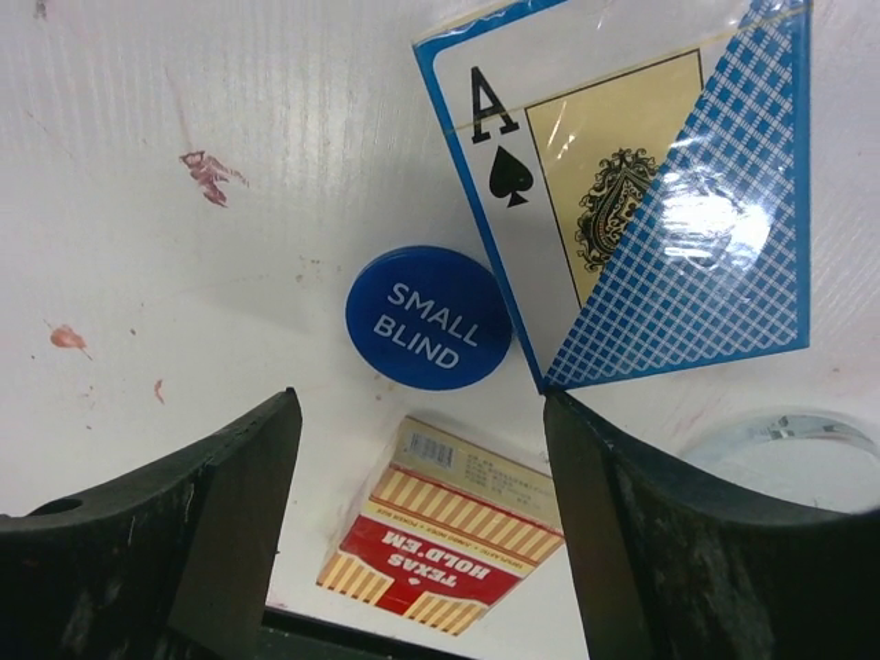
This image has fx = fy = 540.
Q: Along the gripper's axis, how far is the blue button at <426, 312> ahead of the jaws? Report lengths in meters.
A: 0.022 meters or so.
